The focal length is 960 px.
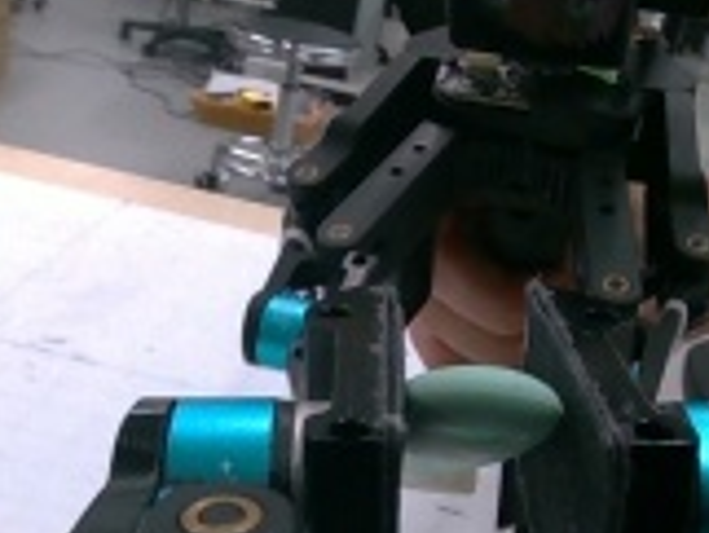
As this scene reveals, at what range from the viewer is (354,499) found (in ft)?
0.261

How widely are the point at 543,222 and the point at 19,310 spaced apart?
30.3cm

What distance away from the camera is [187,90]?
3.297 m

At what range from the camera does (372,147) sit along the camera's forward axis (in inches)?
9.14

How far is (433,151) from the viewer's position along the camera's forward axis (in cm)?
22.1

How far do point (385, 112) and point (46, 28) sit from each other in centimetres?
370.9

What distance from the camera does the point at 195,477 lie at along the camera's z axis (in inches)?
3.30

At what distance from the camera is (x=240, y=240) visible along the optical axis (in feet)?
1.923

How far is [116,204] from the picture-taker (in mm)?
599

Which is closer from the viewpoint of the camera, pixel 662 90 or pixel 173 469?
pixel 173 469

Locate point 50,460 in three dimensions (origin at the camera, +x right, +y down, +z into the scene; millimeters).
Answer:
(-113, 72, 353)

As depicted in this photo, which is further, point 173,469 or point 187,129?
point 187,129

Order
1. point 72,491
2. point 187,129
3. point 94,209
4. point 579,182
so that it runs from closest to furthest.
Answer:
point 579,182, point 72,491, point 94,209, point 187,129

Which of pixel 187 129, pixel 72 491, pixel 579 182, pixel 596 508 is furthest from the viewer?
pixel 187 129

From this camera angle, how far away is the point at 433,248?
25.0cm

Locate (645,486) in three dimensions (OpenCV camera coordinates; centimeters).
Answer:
(2.4, 1.8, 7.9)

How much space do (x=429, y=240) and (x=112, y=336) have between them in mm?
257

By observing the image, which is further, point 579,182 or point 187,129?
point 187,129

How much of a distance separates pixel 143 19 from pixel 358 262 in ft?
12.532

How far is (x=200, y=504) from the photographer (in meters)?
0.072

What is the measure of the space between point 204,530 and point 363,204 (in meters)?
0.151

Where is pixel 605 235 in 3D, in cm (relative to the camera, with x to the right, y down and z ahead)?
(5.2, -0.6, 19.7)

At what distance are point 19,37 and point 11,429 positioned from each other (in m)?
3.477
